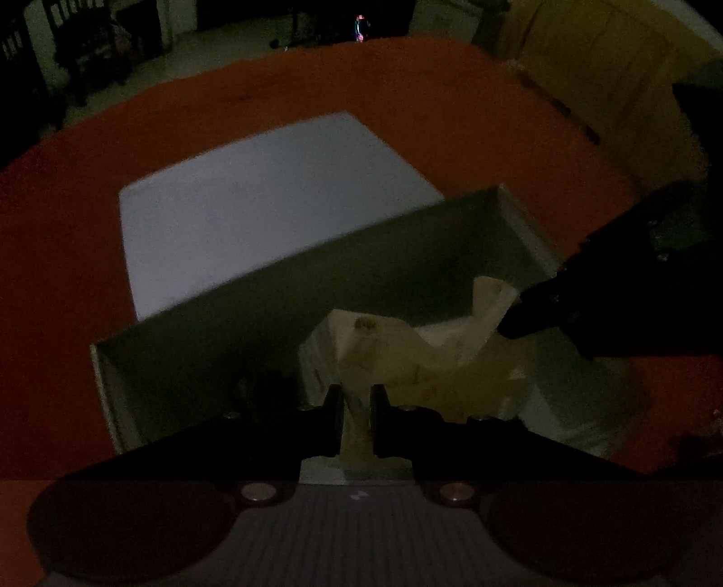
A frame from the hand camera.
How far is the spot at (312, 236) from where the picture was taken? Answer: 33.6 cm
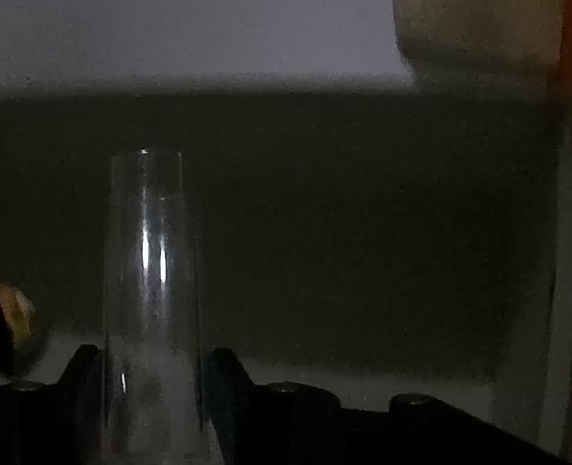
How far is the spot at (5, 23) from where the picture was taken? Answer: 33.5 cm
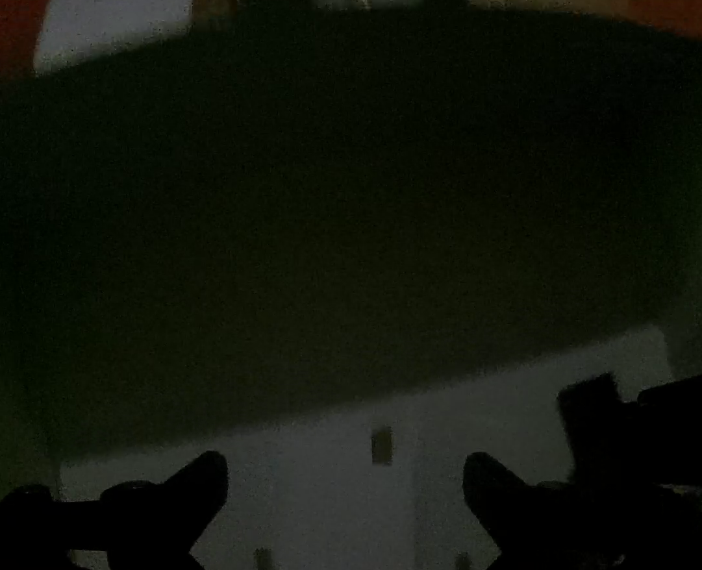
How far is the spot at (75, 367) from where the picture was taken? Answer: 20.8 cm
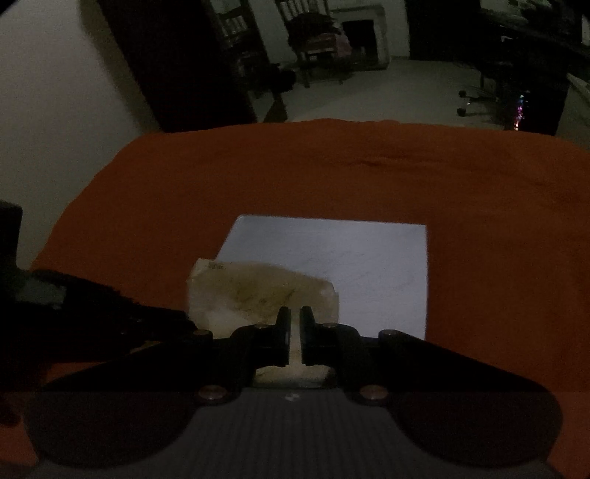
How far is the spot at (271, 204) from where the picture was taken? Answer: 60.7 cm
